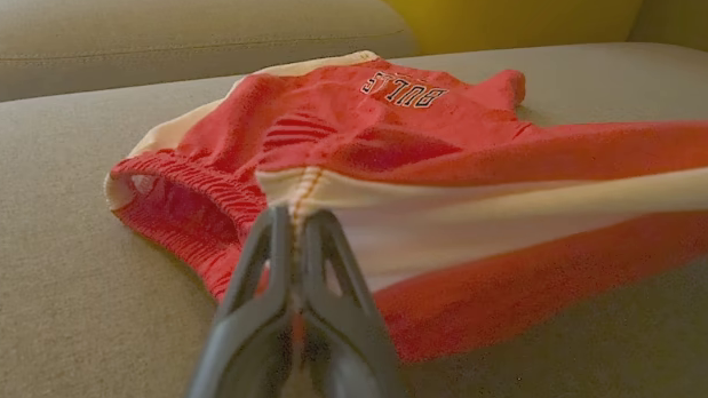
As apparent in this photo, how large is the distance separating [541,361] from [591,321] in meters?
0.038

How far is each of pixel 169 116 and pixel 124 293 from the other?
15.9 cm

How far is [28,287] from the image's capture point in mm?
215

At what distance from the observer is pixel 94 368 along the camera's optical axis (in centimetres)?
19.3

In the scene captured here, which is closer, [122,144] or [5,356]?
[5,356]

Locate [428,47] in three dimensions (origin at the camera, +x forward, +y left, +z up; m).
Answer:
(0.784, -0.104, 0.212)

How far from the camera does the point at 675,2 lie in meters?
0.806

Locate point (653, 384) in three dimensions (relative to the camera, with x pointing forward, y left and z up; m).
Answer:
(0.235, -0.118, -0.074)

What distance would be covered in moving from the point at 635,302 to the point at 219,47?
47.2cm

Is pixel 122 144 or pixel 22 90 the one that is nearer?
pixel 122 144

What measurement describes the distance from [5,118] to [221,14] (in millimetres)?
327

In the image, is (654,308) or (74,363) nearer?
(74,363)

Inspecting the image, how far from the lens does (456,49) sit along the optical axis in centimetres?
75.6

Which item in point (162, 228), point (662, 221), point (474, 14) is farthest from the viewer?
point (474, 14)

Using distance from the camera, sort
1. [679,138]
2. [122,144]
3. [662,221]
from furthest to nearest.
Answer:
1. [122,144]
2. [679,138]
3. [662,221]

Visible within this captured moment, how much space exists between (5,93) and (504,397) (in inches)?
20.08

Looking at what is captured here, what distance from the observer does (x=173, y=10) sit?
0.591m

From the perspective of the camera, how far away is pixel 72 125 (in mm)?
327

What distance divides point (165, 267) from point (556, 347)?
6.54 inches

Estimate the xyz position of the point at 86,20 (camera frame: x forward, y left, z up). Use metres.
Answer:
(0.545, 0.275, 0.185)

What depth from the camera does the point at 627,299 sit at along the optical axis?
269 mm

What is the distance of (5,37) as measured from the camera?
1.677ft

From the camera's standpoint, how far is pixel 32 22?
1.737ft
